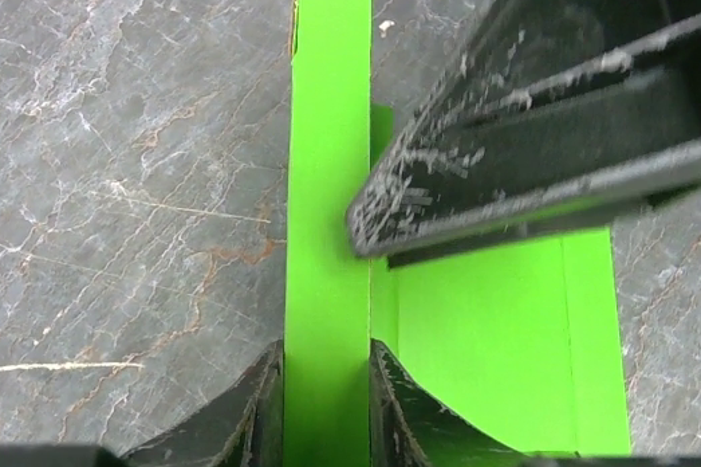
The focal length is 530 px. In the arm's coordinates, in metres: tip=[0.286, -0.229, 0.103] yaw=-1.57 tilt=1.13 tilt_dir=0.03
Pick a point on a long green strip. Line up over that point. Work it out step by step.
Long green strip: pixel (327, 336)
Spot straight below the gripper: (325, 355)
Gap right in the image ≈ 0.002 m
Gap up in the image ≈ 0.002 m
Image right, in the arm's axes = (cos(yaw), sin(yaw)) = (cos(-1.57), sin(-1.57)) = (0.001, -1.000)
Image up, in the arm's axes = (-sin(yaw), cos(yaw)) = (1.000, 0.001)
Move = gap right × image right + gap up × image up = 0.002 × (0.001, -1.000) + 0.002 × (1.000, 0.001) = (0.002, -0.002) m
Goal = tip + move = (0.286, -0.229) + (0.002, -0.002) = (0.288, -0.231) m
Length of the move = √(0.002² + (-0.002)²) = 0.003 m
Lined up to begin with (within 0.02 m)? 0.003 < 0.02, so yes
